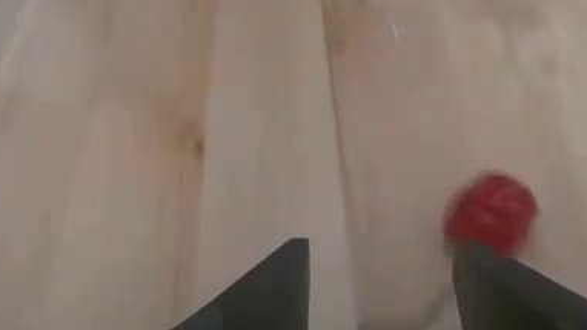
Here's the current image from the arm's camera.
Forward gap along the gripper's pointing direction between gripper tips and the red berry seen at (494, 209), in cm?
2.3 cm
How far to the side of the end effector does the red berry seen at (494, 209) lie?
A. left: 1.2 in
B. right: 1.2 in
B.
